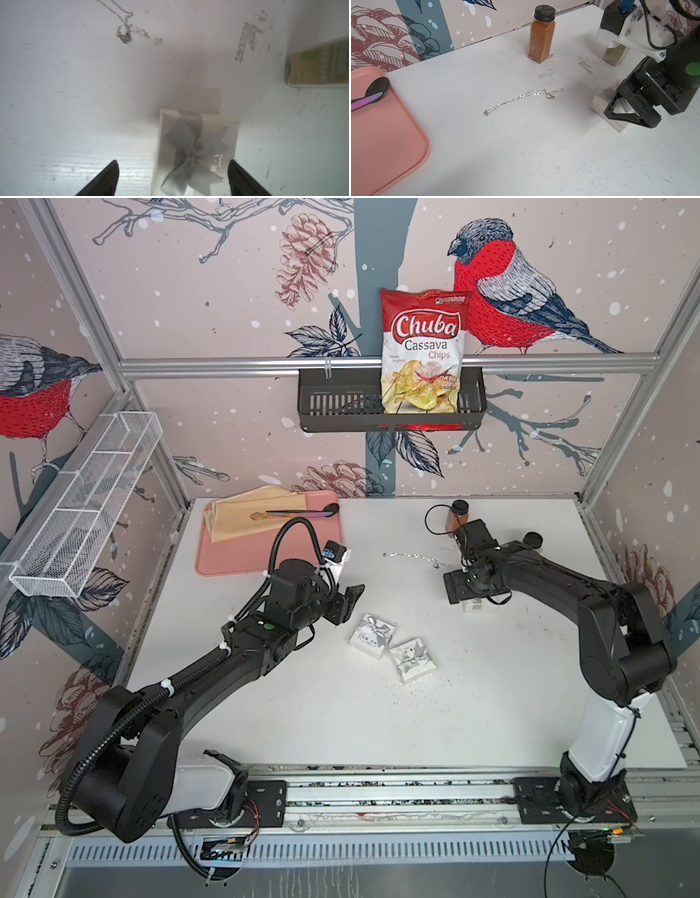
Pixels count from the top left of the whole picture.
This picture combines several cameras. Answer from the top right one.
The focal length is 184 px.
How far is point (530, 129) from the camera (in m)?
0.331
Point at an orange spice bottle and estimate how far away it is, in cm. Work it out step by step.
Pixel: (540, 36)
Opposite edges: (530, 31), (553, 36)
Apparent size = sqrt((553 - 530)^2 + (36 - 31)^2) = 24 px
Real size ≈ 5.1 cm
Depth = focal length * real size / apparent size = 184 * 5.1 / 24 = 39.1 cm
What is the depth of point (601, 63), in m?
0.459
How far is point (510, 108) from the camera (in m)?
0.356
